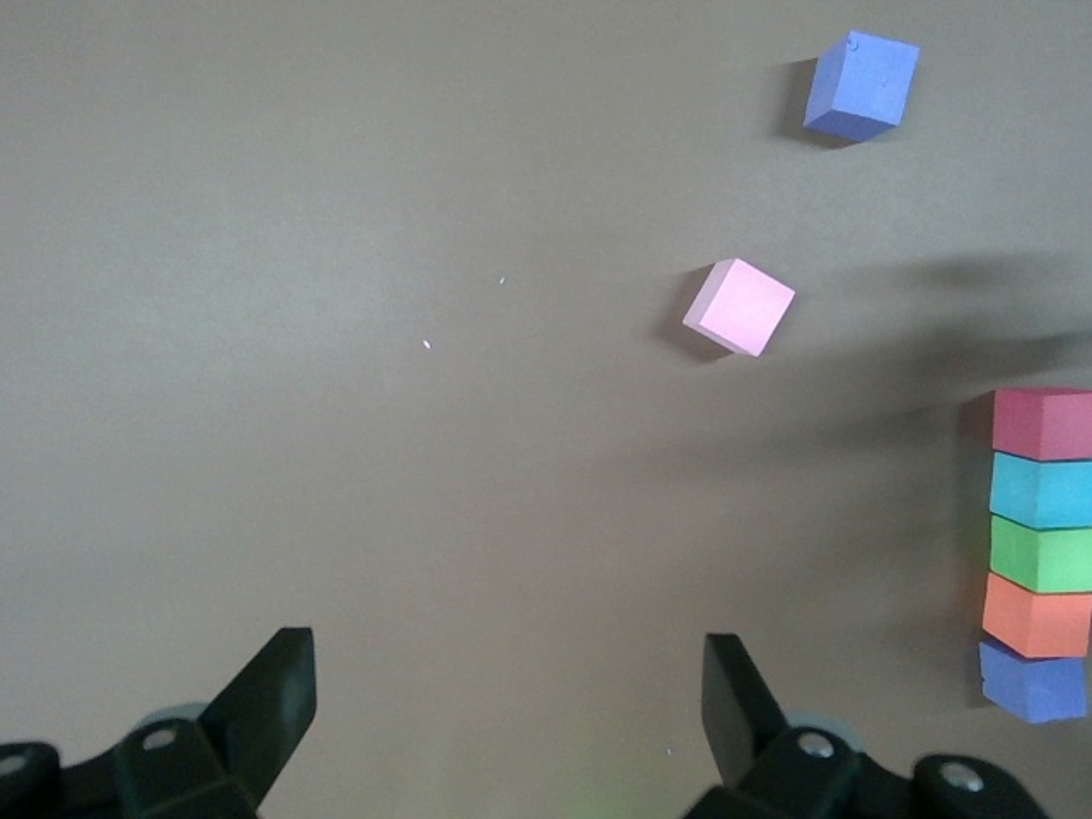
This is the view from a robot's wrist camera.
If the photo is trimmed a little at a time from the bottom, which of the orange block at (1033,623) or the light blue block at (862,81) gets cut off first? the orange block
Should a gripper that must stay clear of the pink cube at (737,311) avoid moving left from the orange block at (1033,623), as seen by the camera? yes
Would a robot be mistaken if it reported that the green block at (1048,562) appears left of the pink cube at (737,311) in the camera image? yes
If this photo were rotated a full 360 degrees, would the orange block at (1033,623) end up to the right or left of the light blue block at (862,81)? right
After rotating the image 180 degrees, would the light blue block at (862,81) be shown lower than the orange block at (1033,623)? yes
